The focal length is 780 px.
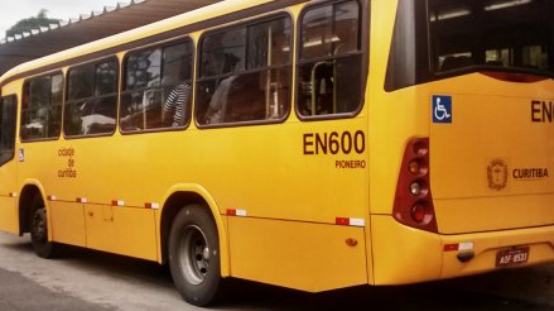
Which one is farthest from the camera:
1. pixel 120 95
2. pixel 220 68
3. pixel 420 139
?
pixel 120 95

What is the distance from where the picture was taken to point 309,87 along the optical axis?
6.49 meters

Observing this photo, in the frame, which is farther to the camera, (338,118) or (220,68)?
(220,68)

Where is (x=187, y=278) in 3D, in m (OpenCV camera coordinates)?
(-0.92, 1.26, 7.99)

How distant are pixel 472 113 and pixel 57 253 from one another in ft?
22.8

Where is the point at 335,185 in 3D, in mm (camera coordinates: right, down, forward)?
(454, 232, 6154)

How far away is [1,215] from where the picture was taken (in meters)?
12.0

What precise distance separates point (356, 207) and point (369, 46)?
1236mm

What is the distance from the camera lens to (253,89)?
7.13m

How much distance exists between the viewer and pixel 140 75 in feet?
29.0

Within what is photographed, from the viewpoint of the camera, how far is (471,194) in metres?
6.10

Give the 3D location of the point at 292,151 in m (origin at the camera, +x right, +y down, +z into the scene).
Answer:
(0.13, -0.04, 6.57)

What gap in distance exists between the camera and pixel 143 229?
28.2 ft

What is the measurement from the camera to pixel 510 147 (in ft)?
20.9

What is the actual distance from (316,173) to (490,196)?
137 cm

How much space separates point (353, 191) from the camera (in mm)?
5998

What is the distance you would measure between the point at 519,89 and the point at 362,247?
189 cm

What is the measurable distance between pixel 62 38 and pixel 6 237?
5.24m

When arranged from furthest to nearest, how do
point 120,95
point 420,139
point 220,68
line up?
1. point 120,95
2. point 220,68
3. point 420,139

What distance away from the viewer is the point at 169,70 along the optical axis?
8.32 metres

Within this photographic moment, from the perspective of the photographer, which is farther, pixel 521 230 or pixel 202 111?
pixel 202 111

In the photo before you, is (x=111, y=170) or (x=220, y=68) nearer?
(x=220, y=68)

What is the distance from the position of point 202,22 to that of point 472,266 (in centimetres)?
363
